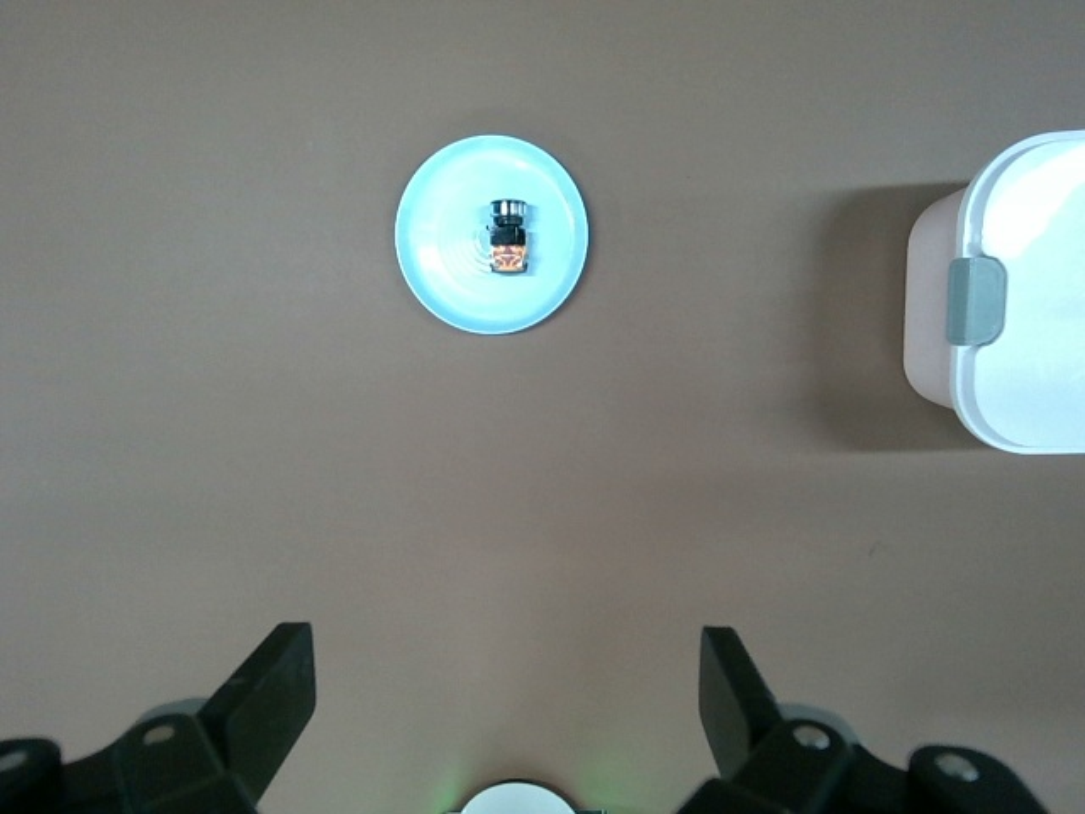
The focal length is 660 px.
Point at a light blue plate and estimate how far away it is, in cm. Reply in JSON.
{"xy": [443, 219], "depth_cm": 64.0}
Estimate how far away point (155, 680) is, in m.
0.730
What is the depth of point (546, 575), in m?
0.695
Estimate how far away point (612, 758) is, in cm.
72.6
